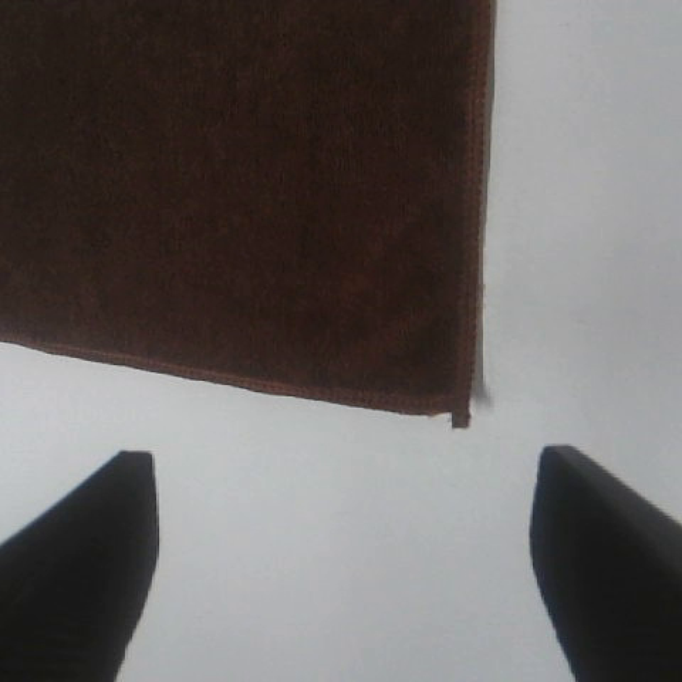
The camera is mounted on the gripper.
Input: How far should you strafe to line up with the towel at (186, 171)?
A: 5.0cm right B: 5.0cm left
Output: B: 5.0cm left
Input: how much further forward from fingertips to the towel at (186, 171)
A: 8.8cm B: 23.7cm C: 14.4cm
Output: C: 14.4cm
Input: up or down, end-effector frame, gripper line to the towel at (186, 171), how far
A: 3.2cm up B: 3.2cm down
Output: A: 3.2cm up
